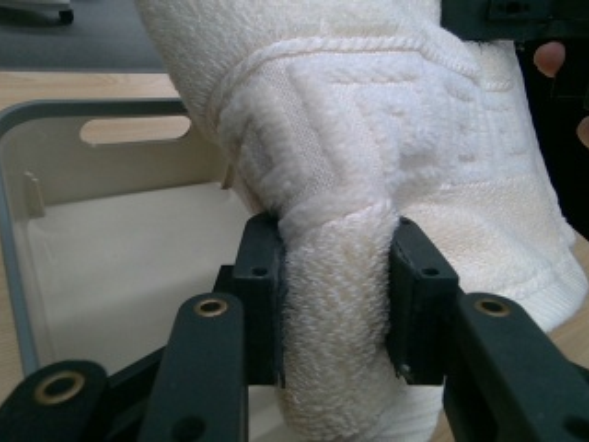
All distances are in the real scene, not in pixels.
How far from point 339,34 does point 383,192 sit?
39 millimetres

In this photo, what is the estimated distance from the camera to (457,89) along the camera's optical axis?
0.130 metres

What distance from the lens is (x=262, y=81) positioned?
83 millimetres

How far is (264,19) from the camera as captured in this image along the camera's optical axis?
0.275 ft

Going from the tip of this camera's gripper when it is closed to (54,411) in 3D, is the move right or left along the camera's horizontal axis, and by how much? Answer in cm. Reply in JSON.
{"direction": "left", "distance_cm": 3.8}

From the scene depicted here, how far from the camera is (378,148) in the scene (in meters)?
0.093

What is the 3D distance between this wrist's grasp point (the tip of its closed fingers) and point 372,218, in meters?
0.029

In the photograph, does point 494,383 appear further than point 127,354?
No

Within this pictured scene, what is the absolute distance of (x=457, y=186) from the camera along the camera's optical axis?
12.6 centimetres

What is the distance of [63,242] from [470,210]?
277mm

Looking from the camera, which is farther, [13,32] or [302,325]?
[13,32]

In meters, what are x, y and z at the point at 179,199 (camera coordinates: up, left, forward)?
(0.019, 0.102, 0.353)

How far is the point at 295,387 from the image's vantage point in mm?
86

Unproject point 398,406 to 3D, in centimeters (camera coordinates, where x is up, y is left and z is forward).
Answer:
(-4.2, -2.4, 9.1)

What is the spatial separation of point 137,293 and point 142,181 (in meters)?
0.105

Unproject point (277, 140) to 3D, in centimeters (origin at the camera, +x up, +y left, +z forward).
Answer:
(1.7, 0.4, 8.5)

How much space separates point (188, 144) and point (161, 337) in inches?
6.33

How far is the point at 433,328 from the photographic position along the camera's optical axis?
77 millimetres

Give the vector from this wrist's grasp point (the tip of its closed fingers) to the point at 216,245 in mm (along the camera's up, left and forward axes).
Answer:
(-13, 73, 218)

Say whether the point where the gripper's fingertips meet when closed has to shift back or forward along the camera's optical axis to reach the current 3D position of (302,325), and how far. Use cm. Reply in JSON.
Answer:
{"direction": "back", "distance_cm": 2.8}

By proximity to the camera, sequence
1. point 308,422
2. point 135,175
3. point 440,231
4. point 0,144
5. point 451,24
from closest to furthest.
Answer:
point 308,422 → point 440,231 → point 451,24 → point 0,144 → point 135,175

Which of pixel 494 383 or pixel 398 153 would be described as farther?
pixel 398 153

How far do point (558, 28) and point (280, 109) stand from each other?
0.479 ft

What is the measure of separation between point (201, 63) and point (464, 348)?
75 millimetres

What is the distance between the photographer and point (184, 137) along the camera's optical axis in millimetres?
331

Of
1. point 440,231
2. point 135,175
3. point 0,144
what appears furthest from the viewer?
point 135,175

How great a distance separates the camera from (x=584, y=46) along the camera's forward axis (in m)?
0.187
